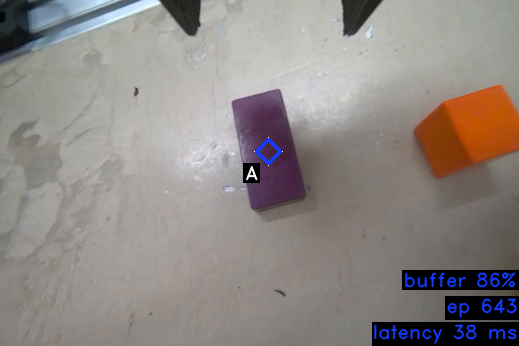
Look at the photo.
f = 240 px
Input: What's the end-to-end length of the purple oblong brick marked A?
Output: I'd guess 5.9 centimeters.
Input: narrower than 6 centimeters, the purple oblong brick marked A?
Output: yes
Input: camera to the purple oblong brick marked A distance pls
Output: Somewhere near 12.7 centimeters.
